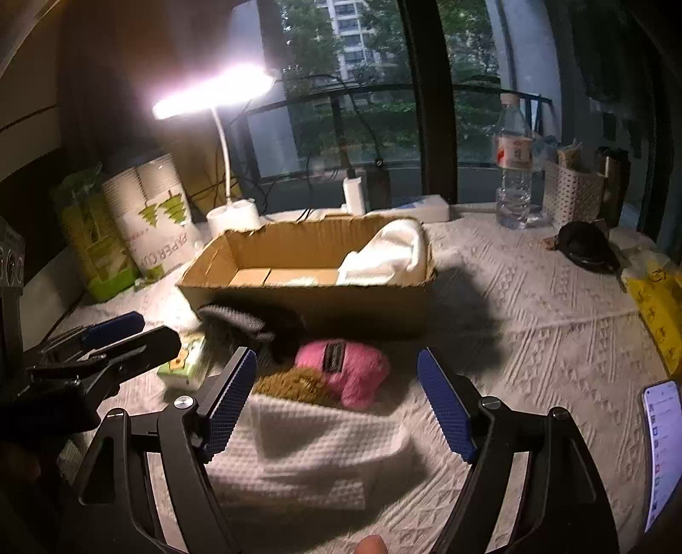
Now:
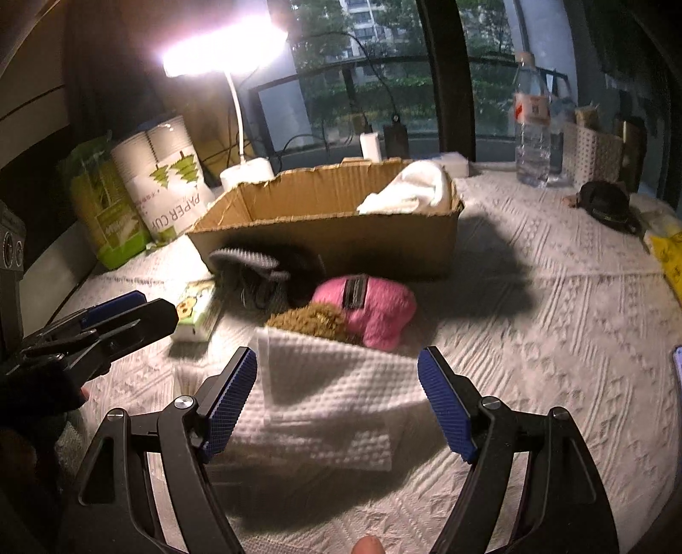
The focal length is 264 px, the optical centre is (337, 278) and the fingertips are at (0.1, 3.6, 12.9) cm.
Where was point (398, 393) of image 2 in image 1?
[370, 448]
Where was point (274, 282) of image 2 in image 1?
[260, 342]
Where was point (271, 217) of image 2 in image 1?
[257, 272]
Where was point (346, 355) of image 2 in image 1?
[326, 418]
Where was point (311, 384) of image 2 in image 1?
[296, 442]
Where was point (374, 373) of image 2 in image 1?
[349, 432]
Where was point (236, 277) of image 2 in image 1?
[225, 332]
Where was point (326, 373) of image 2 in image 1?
[309, 434]
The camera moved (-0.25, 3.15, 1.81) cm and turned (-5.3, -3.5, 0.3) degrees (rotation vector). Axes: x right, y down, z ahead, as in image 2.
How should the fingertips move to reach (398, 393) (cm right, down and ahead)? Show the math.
In image 1: (370, 448)
Lens distortion: too large to triangulate
Depth ≈ 12.6 cm
Right of the camera ≈ 3.2 cm
Down from the camera ≈ 6.0 cm
Offset = (right, down, depth) - fingertips = (3.2, 6.0, 12.6) - (0.1, 3.6, 12.9) = (3.1, 2.4, -0.3) cm
Between the fingers? no
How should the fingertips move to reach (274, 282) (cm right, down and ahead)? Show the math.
In image 1: (260, 342)
Lens distortion: too large to triangulate
Depth ≈ 20.8 cm
Right of the camera = (x - centre x) · depth / focal length = (274 - 337) · 20.8 / 264 = -5.0 cm
Down from the camera = (y - centre y) · depth / focal length = (282 - 278) · 20.8 / 264 = 0.3 cm
Offset = (right, down, depth) - fingertips = (-5.0, 0.3, 20.8) - (0.1, 3.6, 12.9) = (-5.1, -3.3, 7.9) cm
Between the fingers? no
